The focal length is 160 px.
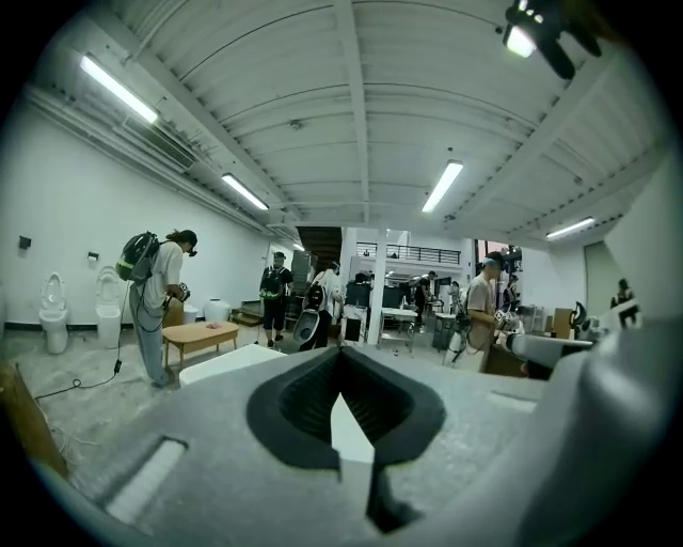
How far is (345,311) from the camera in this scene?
119.26 inches

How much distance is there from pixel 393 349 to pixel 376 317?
74.5 cm

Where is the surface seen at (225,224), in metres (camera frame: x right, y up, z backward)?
(-2.767, 1.061, -3.274)

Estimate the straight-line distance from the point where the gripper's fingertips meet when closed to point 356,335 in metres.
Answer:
3.068

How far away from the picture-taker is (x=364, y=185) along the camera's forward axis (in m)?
2.232

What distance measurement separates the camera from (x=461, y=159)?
60.56 inches

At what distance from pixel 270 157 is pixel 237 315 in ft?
11.699

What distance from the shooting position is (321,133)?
154.8cm

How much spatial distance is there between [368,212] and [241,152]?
95.90 inches

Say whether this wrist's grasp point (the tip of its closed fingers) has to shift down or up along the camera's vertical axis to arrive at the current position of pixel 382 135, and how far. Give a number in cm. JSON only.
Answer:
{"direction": "up", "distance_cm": 158.4}

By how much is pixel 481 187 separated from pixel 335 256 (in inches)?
155.18

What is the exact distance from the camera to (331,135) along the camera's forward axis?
1.572 metres

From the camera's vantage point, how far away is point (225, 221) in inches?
128.13

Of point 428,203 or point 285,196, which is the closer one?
point 428,203

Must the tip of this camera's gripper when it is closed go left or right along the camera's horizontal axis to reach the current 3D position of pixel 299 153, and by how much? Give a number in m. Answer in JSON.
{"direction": "left", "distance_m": 0.595}

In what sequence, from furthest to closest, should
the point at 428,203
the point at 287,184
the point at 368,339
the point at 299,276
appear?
the point at 299,276
the point at 368,339
the point at 287,184
the point at 428,203

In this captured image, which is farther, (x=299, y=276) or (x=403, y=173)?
(x=299, y=276)

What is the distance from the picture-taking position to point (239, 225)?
371.9 cm

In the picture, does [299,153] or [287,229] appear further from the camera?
[287,229]

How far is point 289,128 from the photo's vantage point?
1.478 m

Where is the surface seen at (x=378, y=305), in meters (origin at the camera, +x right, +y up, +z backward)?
(0.769, -0.758, -3.343)

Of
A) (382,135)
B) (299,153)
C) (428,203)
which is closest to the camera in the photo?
(382,135)

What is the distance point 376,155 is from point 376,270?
227.1 cm

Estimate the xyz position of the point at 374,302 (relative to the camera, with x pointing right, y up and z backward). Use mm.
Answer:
(681, -715, -3369)

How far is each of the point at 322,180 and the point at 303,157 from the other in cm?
56.1

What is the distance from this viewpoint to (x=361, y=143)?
1465 mm

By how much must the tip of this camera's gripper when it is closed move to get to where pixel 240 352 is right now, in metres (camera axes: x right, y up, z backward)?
(-0.826, -0.613, -0.981)
